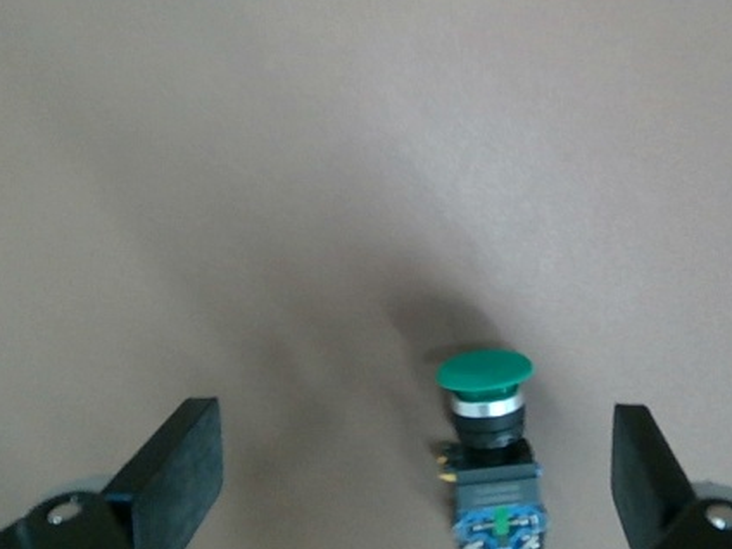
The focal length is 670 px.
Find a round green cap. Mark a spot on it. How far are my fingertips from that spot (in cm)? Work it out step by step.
Where the fingertips would meet: at (422, 420), depth ~ 16.4 cm
Round green cap: at (484, 373), depth ~ 25.7 cm
Ahead = object depth - fingertip depth = 25.7 - 16.4 = 9.3 cm
Right of the fingertips ~ 1.7 cm
Down from the fingertips ~ 1.6 cm
Total distance = sqrt(ahead**2 + right**2 + down**2) = sqrt(9.3**2 + 1.7**2 + 1.6**2) = 9.6 cm
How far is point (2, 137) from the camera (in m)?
0.281
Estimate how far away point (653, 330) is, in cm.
29.0
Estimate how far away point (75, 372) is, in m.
0.277
